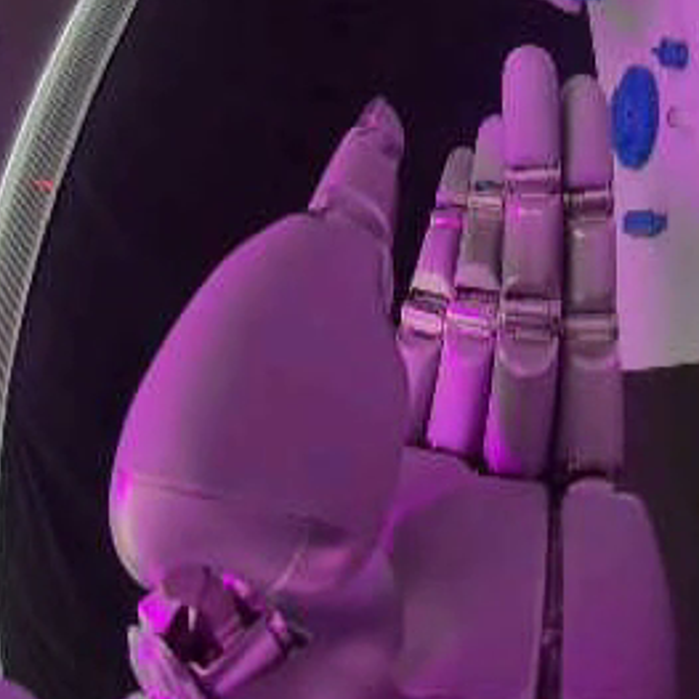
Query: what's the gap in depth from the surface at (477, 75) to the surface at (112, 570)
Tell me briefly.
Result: Something like 14.0 centimetres.
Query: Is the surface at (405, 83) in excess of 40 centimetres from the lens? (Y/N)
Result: Y.
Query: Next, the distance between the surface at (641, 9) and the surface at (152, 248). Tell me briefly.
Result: Just about 100.1 centimetres.
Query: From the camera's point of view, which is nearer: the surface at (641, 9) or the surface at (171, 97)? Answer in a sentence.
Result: The surface at (641, 9) is the nearer one.
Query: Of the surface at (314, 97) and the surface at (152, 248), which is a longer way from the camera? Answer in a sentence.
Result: The farther one is the surface at (152, 248).
